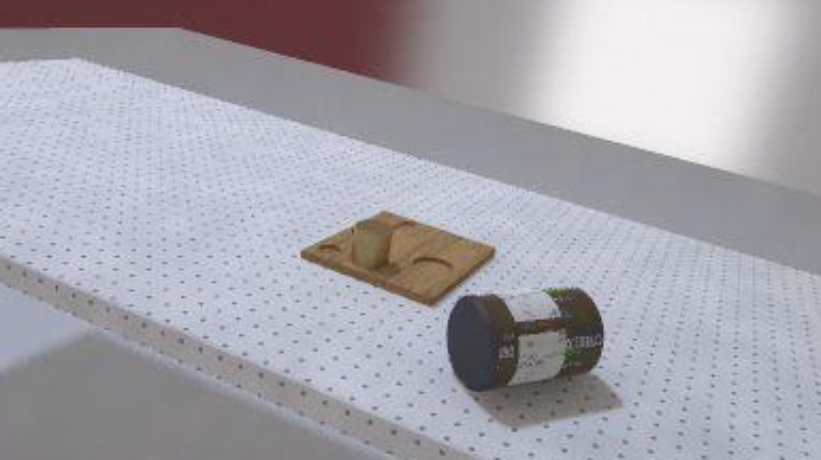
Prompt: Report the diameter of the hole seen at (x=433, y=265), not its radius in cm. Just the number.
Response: 4.4

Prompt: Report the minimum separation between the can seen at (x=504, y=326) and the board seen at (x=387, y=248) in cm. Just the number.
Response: 8.6

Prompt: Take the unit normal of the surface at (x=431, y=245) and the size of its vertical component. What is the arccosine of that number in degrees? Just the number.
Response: 0

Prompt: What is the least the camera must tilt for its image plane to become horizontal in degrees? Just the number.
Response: 69

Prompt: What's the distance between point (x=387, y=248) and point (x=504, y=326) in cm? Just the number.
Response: 21.6

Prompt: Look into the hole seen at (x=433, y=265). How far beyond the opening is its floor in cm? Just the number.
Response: 0.6

